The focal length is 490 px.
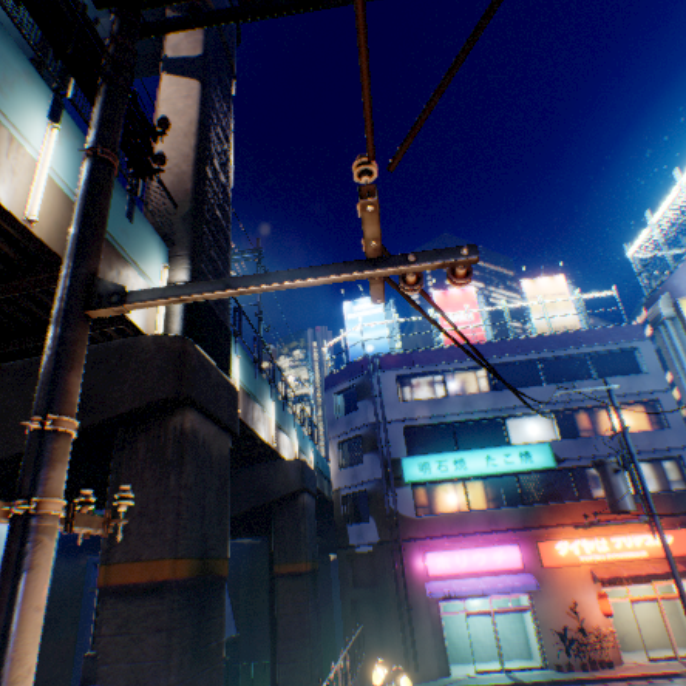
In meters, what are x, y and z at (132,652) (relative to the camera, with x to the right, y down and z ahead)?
(-3.52, 5.11, 8.53)

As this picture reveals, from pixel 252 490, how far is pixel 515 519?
1315cm

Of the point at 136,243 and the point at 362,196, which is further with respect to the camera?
the point at 136,243

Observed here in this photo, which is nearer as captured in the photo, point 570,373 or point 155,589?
point 155,589

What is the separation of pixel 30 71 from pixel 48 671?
980 inches

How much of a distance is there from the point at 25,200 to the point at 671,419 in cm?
2987

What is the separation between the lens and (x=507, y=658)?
26.2m

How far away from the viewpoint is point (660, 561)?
24.4 meters

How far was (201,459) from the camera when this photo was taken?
10.5 metres

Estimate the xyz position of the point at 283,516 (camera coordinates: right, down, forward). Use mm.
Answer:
(-2647, 7527, 22233)

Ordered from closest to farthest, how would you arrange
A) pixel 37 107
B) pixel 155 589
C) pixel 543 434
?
pixel 37 107 < pixel 155 589 < pixel 543 434

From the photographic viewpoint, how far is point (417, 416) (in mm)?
27979

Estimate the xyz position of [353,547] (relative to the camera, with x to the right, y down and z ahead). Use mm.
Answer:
(489, 10821, 27309)

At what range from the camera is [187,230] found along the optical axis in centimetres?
1192

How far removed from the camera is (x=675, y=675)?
21138 mm

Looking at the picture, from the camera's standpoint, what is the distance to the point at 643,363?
27.9 meters

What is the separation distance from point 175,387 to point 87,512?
7.06 m

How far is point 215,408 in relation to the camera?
11.5 m

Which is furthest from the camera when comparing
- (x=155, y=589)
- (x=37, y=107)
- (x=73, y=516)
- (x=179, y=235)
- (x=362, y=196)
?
(x=179, y=235)

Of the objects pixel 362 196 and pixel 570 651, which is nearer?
pixel 362 196

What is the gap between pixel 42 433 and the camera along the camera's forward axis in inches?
95.4

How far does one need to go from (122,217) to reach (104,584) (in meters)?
6.75

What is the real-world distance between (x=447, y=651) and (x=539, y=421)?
40.1 ft
